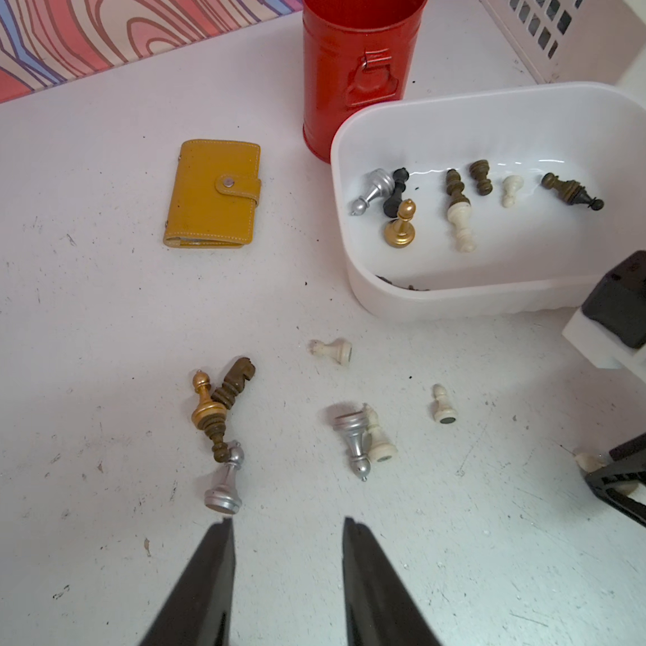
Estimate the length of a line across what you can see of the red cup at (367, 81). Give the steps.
Physical size ≈ 8.3 cm
Opposite edges: (304, 81), (407, 81)
Size in the image = 407 - 304 = 103 px
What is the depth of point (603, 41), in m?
0.327
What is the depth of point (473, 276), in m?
0.310
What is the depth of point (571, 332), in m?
0.213
